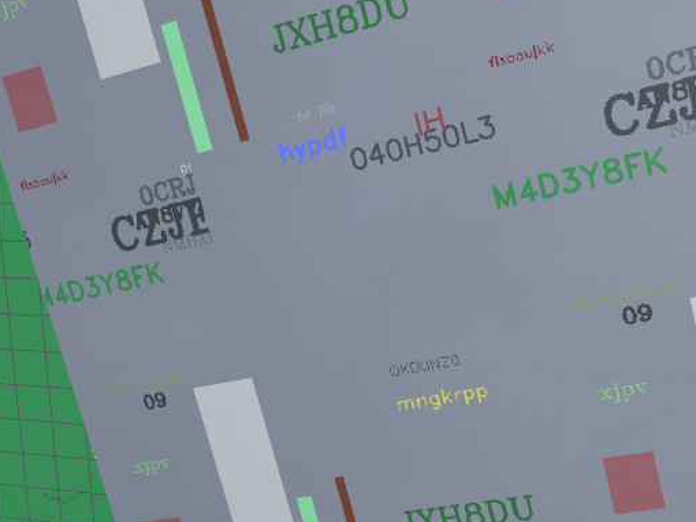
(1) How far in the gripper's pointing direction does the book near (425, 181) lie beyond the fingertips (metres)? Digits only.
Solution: 0.025
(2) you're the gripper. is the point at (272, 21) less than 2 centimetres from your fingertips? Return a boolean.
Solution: False
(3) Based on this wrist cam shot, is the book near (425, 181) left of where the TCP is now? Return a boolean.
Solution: False
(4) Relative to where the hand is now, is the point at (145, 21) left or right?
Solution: left
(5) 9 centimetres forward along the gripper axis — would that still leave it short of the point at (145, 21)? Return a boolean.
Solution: False
